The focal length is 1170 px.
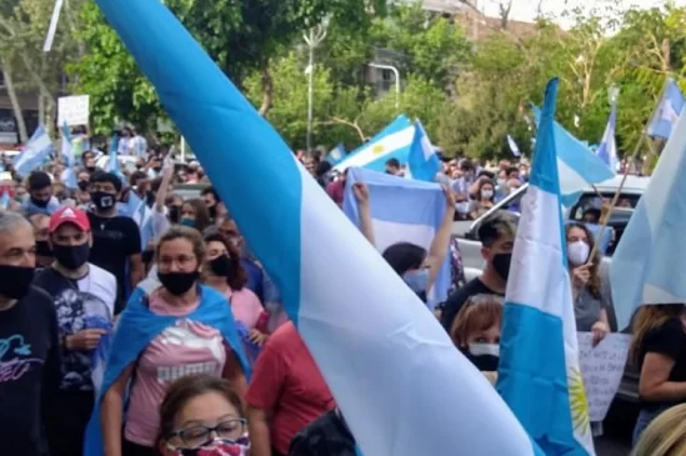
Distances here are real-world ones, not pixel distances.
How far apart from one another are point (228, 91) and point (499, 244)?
3318 mm

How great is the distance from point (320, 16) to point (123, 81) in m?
4.20

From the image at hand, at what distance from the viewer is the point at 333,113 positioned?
46735mm

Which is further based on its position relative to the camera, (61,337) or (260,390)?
(61,337)

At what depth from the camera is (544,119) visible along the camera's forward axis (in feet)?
11.2

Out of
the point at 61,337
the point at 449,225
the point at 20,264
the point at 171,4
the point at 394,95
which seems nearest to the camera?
the point at 20,264

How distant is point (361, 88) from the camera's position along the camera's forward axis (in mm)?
55972

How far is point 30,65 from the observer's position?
5494 cm

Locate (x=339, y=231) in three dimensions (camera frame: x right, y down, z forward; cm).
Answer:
(-1, 1, 219)

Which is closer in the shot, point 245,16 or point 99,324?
point 99,324

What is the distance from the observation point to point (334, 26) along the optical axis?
26.0 metres

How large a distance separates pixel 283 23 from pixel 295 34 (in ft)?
1.70

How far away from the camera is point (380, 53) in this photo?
208 feet

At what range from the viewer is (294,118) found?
45.3m

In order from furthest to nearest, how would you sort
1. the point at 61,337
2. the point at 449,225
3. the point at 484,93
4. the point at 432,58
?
1. the point at 432,58
2. the point at 484,93
3. the point at 449,225
4. the point at 61,337

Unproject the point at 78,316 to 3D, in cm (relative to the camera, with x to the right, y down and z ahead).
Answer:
(-114, 38, 501)

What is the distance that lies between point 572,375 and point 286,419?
1195mm

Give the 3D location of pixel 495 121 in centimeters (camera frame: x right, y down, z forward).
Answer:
(460, -321, 3524)

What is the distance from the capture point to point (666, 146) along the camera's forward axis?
14.7 ft

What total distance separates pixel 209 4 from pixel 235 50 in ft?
4.80

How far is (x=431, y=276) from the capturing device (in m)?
6.18

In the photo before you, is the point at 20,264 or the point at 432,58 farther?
the point at 432,58

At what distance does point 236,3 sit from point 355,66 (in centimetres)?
3489
